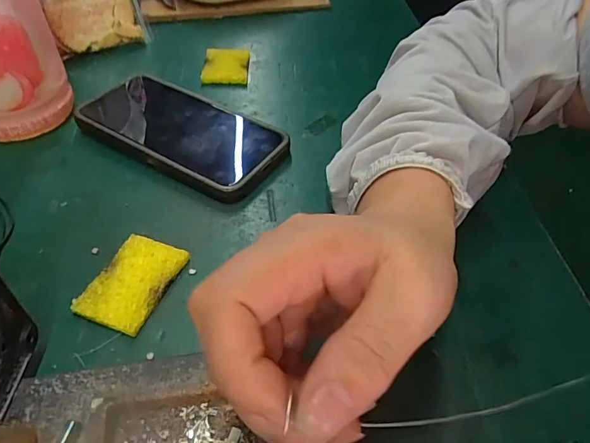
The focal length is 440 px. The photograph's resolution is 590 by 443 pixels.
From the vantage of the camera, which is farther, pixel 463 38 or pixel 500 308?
pixel 463 38

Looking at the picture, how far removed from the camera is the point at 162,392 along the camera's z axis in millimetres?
193

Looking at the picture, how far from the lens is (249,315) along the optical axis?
12.2cm

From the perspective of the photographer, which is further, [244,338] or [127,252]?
[127,252]

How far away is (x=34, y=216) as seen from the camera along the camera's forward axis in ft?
0.912

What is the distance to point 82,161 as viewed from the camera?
31.9cm

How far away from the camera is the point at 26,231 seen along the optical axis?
0.268 m

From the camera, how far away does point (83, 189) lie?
0.297 metres

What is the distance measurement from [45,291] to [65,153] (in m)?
0.127

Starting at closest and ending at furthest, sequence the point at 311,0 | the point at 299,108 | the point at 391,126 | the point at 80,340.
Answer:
the point at 80,340
the point at 391,126
the point at 299,108
the point at 311,0

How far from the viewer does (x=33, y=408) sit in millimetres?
187

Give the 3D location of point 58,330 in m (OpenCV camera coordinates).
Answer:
(-0.122, 0.056, 0.224)

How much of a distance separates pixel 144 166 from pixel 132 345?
139mm

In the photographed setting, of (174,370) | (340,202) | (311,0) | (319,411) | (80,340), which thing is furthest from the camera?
(311,0)

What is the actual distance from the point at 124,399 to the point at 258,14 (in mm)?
442

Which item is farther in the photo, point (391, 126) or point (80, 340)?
point (391, 126)

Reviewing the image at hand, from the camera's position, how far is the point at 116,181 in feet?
0.995

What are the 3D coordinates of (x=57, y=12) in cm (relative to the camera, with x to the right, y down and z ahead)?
(-21.3, -18.8, 39.1)

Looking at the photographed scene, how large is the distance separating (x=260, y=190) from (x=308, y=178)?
38mm

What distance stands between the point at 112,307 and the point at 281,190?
0.429 feet

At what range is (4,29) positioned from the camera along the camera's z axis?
0.910 ft

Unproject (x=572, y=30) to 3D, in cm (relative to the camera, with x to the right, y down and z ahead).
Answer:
(16.1, -11.1, 26.1)

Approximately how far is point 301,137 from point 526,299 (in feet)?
0.623
